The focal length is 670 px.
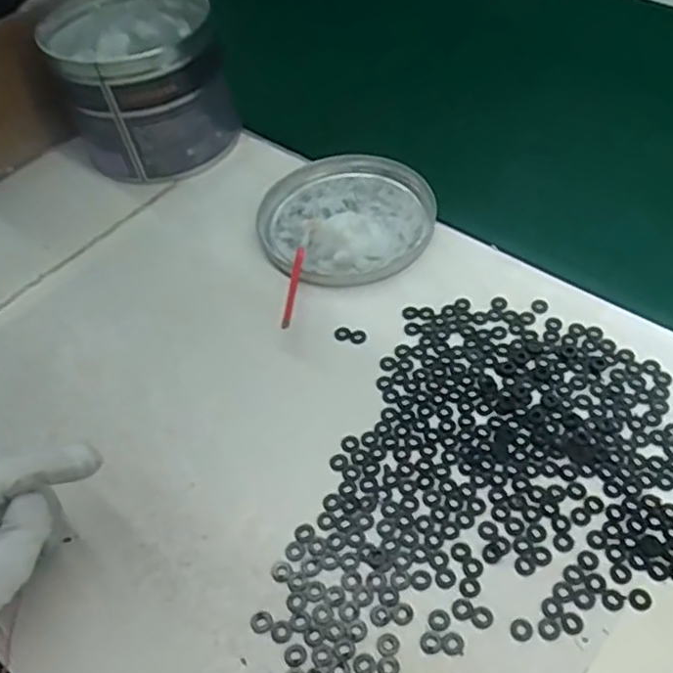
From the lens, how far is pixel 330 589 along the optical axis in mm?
331

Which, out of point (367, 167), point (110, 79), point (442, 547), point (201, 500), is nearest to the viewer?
point (442, 547)

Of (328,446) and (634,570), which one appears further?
(328,446)

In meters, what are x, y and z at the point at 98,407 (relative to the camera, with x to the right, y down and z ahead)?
(-0.147, 0.045, 0.425)

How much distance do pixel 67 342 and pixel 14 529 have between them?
6.91 inches

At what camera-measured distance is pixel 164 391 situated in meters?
0.426

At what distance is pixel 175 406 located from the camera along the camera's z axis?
41.8 cm

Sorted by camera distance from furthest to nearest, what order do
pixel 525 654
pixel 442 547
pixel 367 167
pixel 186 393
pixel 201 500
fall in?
pixel 367 167 → pixel 186 393 → pixel 201 500 → pixel 442 547 → pixel 525 654

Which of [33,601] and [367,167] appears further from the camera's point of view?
[367,167]

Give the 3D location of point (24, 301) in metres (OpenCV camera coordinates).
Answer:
(-0.214, -0.023, 0.483)

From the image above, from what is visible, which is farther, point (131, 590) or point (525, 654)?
point (131, 590)

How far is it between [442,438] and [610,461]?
0.094m

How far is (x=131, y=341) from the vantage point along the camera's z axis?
1.502ft

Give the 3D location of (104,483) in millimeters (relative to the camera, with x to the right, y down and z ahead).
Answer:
(-132, 84, 386)

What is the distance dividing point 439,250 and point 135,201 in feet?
0.794

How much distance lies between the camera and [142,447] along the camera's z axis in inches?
15.75

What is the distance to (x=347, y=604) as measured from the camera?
1.067ft

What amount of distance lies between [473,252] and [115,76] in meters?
0.274

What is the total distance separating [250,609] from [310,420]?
11.4 centimetres

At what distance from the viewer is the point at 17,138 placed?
1.853 ft

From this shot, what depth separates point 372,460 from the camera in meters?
0.376

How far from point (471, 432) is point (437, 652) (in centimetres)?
12.5

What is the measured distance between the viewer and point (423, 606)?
0.319 meters
